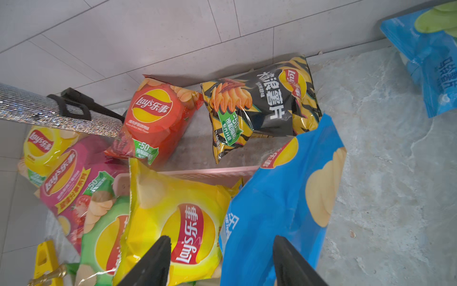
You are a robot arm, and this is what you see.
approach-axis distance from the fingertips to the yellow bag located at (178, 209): 9.1 cm
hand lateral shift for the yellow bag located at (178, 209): Left by 5.7 cm
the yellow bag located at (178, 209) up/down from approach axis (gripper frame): Down by 6.6 cm
